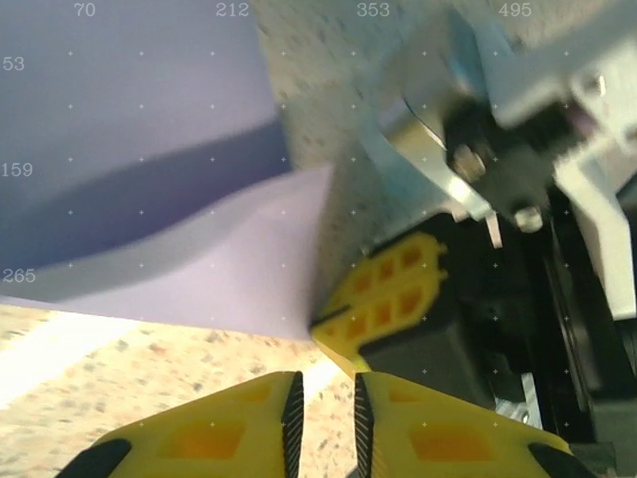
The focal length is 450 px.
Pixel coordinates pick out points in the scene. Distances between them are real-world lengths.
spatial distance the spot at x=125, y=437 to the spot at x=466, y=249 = 11 cm
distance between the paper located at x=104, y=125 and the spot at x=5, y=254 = 4 cm
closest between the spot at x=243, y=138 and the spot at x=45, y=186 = the spot at x=45, y=186
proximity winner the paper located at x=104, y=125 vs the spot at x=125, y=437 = the spot at x=125, y=437
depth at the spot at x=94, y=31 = 11 cm
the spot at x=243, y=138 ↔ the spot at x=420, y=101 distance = 7 cm
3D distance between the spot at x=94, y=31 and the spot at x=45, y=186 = 4 cm
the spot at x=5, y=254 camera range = 11 cm
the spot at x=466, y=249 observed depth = 14 cm
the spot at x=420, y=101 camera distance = 9 cm
